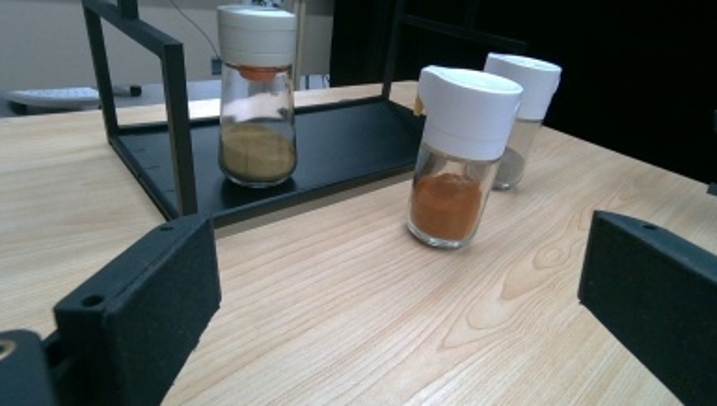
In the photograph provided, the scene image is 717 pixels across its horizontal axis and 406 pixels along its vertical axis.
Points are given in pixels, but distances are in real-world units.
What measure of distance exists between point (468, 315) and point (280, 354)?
0.120 meters

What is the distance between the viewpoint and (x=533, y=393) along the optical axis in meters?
0.210

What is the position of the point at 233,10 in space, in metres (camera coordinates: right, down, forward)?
(-0.084, -0.130, 0.271)

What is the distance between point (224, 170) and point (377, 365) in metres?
0.205

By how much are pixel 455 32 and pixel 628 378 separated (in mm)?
433

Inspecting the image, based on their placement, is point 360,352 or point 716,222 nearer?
point 360,352

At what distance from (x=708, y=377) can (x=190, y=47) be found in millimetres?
1680

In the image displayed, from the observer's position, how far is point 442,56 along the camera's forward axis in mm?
1049

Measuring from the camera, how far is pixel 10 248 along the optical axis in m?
0.250

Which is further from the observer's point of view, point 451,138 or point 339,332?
point 451,138

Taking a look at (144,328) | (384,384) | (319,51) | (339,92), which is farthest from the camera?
(319,51)

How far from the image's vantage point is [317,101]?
2.056 feet

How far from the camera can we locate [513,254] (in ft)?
1.070

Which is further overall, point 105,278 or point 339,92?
point 339,92

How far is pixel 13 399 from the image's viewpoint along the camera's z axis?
46mm

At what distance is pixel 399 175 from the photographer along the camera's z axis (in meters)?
0.428

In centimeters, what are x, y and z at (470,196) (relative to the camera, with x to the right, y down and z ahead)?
(7.9, -0.5, 28.9)

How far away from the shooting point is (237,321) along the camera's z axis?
0.225 meters

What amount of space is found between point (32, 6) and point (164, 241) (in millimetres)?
1620

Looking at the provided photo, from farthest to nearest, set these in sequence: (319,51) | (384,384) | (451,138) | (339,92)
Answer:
(319,51) > (339,92) > (451,138) > (384,384)

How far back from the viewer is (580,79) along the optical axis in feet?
2.561

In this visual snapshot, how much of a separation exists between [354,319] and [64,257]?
0.184 meters

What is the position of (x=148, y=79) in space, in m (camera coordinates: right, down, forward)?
(-0.796, -0.468, 1.520)
